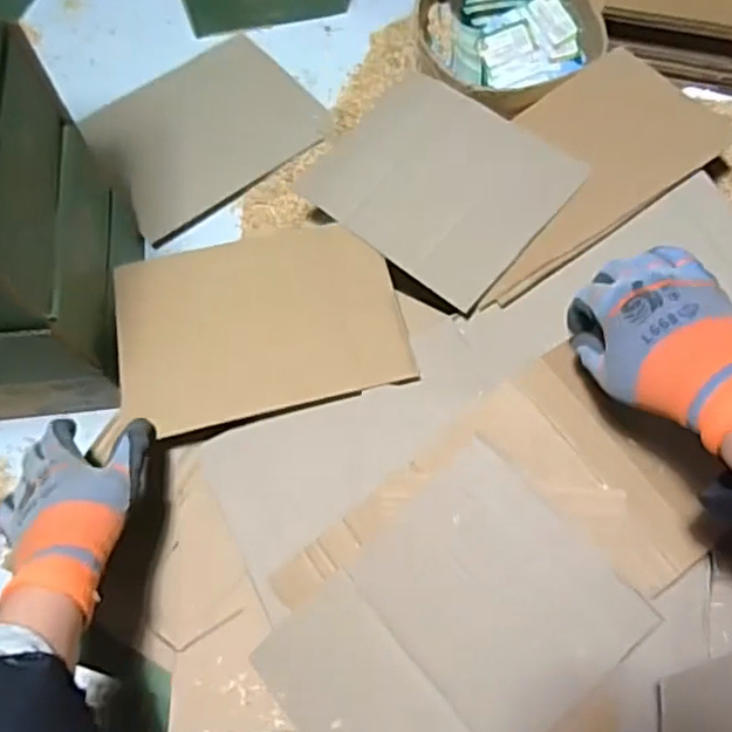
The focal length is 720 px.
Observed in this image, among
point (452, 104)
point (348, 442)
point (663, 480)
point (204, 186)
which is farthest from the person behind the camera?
point (204, 186)

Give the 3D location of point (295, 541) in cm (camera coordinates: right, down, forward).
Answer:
(-5.0, 13.3, 55.4)

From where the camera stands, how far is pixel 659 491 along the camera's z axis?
0.494 m

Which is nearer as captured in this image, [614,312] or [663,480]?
[614,312]

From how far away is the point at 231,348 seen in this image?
0.614 m

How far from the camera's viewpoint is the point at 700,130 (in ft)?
1.917

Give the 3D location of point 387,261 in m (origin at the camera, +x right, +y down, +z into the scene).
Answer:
(0.022, -0.094, 0.639)

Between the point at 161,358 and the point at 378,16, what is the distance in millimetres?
531

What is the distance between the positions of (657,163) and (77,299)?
500 mm

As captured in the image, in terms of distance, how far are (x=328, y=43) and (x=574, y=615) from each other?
2.321 feet

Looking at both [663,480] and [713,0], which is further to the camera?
[713,0]

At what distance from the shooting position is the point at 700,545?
1.572 ft

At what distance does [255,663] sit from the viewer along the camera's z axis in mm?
542

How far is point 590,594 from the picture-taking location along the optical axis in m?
0.480

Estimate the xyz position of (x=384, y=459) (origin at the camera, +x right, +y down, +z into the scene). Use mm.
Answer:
(17, 71, 552)

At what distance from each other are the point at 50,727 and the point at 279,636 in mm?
171

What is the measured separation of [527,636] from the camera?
1.598 ft

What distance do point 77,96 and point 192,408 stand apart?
472mm

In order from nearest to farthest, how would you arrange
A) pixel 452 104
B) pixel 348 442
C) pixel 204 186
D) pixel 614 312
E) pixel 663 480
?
pixel 614 312
pixel 663 480
pixel 348 442
pixel 452 104
pixel 204 186

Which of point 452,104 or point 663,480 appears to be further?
point 452,104

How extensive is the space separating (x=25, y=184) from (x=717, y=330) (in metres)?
0.490

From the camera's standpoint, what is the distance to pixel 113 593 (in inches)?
23.23

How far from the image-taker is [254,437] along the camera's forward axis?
0.585 metres
